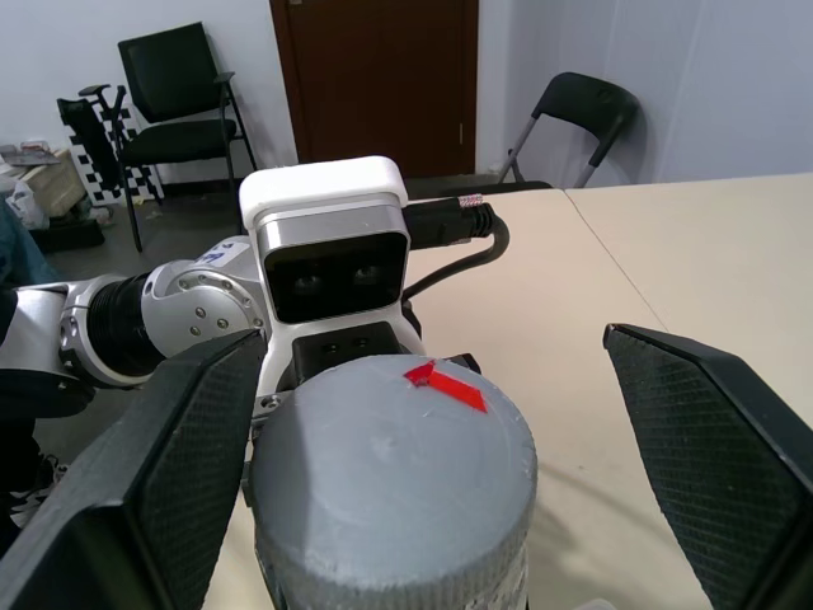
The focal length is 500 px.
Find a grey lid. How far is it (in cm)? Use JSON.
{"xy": [394, 489], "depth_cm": 7.4}
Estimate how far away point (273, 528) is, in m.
0.07
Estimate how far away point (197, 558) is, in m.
0.07
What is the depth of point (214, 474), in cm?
7.2
